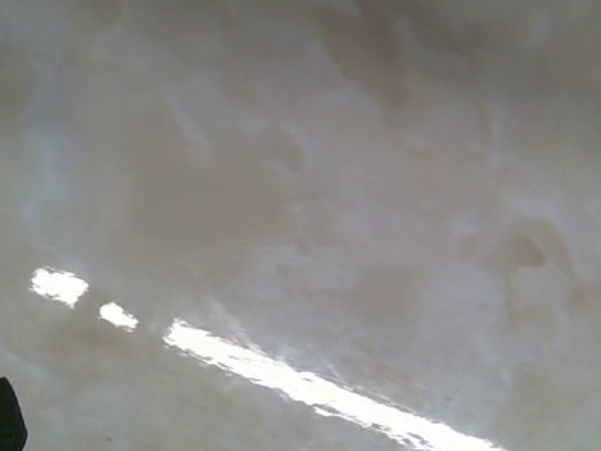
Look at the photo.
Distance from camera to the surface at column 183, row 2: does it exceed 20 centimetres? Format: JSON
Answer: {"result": false}
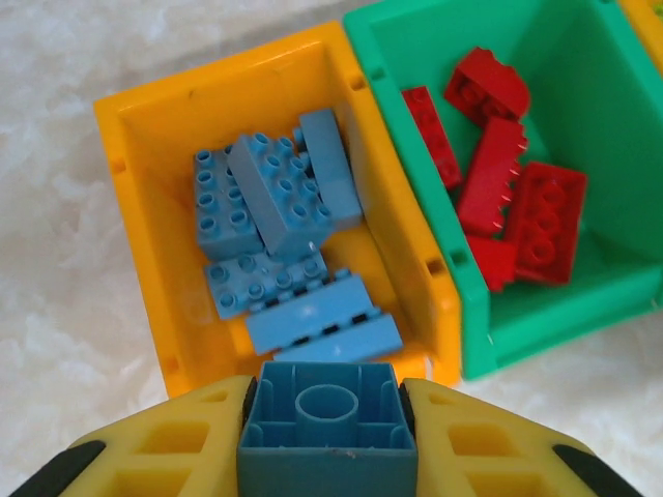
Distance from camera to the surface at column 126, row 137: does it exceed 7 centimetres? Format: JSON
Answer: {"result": true}
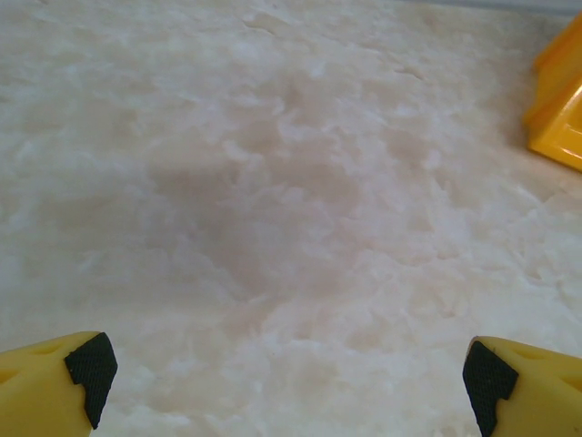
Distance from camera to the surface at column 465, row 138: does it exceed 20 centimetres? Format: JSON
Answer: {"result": true}
